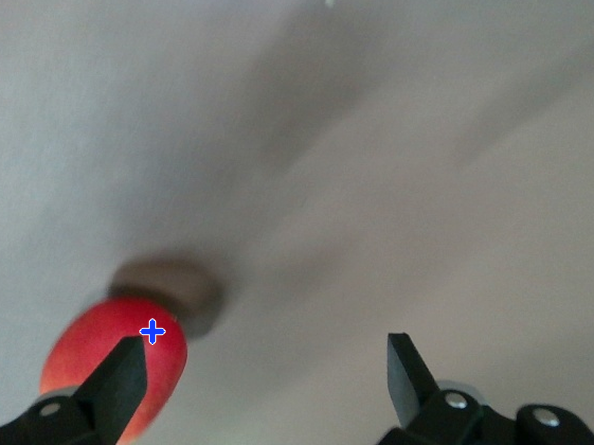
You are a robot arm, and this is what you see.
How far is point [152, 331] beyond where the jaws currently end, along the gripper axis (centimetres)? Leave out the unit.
6.5

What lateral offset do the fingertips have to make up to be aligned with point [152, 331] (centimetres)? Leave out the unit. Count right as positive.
-6.9

